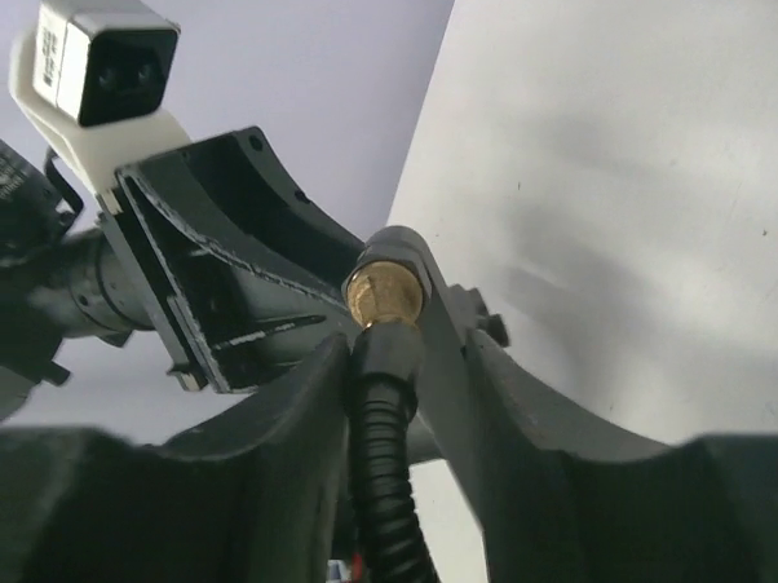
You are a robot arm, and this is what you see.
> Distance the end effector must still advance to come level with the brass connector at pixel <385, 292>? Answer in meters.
0.017 m forward.
